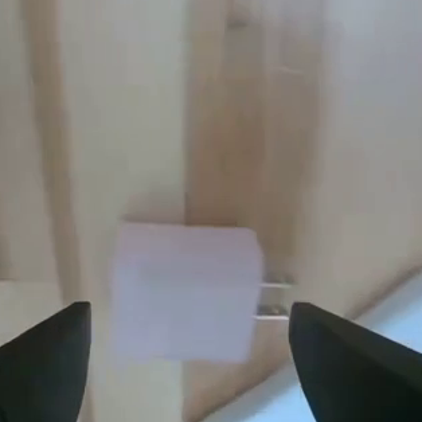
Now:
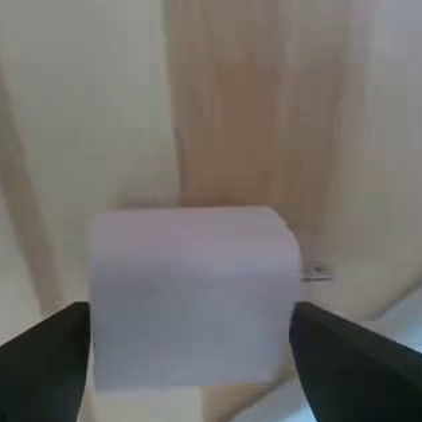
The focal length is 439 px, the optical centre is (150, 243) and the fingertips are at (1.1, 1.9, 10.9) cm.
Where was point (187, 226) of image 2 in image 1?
[189, 243]
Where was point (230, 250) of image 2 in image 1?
[220, 265]
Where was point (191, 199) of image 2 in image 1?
[193, 219]
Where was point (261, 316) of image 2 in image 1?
[234, 322]
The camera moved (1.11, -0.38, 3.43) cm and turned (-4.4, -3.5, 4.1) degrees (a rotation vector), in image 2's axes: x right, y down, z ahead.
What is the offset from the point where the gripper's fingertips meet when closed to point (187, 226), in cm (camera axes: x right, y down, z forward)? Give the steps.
In image 1: (189, 243)
Lens distortion: small
With the camera's turn undone = (189, 243) rotated by (4.4, 3.5, -4.1) degrees = (215, 205)
Shift in x = 215 - 187 = 28 px
Pixels from centre = 215 - 150 = 65 px
Depth = (focal length * move right - pixels from centre * move ahead) / shift = (439 * 1.11 - 65 * 3.43) / 28 = (487.29 - 222.95) / 28 = 264.34 / 28 = 9.4 cm
Right of the camera = (x - centre x) * depth / focal length = (187 - 150) * 9.4 / 439 = 0.8 cm
Down from the camera = (y - centre y) * depth / focal length = (226 - 243) * 9.4 / 439 = -0.4 cm
Offset = (right, down, depth) - fingertips = (0.8, -0.4, 9.4) - (1.1, 1.9, 10.9) = (-0.3, -2.3, -1.5) cm
Is that point where the fingertips would close? no
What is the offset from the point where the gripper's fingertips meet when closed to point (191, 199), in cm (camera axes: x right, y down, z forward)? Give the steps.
In image 1: (193, 219)
Lens distortion: small
With the camera's turn undone = (193, 219) rotated by (4.4, 3.5, -4.1) degrees = (218, 181)
Shift in x = 218 - 191 = 27 px
Pixels from centre = 218 - 150 = 68 px
Depth = (focal length * move right - pixels from centre * move ahead) / shift = (439 * 1.11 - 68 * 3.43) / 27 = (487.29 - 233.24) / 27 = 254.05 / 27 = 9.4 cm
Right of the camera = (x - centre x) * depth / focal length = (191 - 150) * 9.4 / 439 = 0.9 cm
Down from the camera = (y - centre y) * depth / focal length = (199 - 243) * 9.4 / 439 = -0.9 cm
Offset = (right, down, depth) - fingertips = (0.9, -0.9, 9.4) - (1.1, 1.9, 10.9) = (-0.2, -2.8, -1.5) cm
Is that point where the fingertips would close? no
